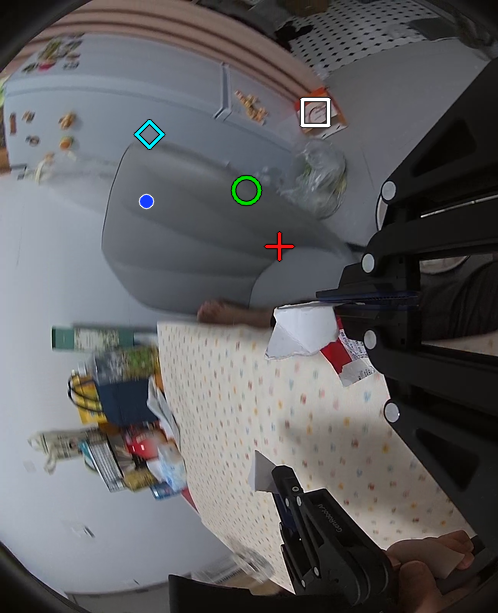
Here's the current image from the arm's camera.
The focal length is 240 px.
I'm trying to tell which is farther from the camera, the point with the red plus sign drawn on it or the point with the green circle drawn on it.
The point with the red plus sign drawn on it.
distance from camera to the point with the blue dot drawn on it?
16.4 inches.
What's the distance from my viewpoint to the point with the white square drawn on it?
33.7 inches.
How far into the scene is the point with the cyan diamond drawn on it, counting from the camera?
25.4 inches.
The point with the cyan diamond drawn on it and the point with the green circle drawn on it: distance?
27.3 inches.
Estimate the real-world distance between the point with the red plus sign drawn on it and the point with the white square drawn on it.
34.7 inches.
